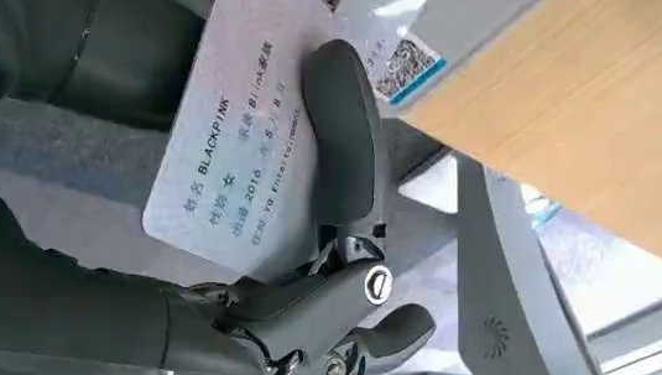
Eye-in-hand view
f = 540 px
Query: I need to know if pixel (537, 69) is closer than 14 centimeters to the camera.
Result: no
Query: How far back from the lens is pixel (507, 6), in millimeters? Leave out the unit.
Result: 147
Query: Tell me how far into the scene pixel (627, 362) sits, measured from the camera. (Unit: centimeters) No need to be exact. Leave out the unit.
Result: 275
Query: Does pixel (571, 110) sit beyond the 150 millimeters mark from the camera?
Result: yes
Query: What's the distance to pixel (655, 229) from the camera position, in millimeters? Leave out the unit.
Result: 333
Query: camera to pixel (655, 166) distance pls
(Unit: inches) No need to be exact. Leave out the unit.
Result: 11
